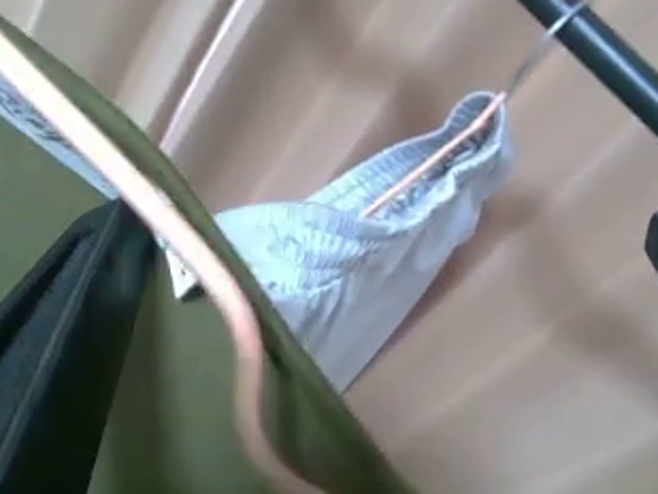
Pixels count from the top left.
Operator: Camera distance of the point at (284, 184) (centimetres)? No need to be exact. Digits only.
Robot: 81
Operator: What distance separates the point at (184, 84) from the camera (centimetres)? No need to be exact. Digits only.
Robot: 81
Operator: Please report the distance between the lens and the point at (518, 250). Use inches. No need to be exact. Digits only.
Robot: 27
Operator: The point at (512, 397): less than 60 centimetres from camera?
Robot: No
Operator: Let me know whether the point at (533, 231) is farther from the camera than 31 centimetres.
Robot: Yes
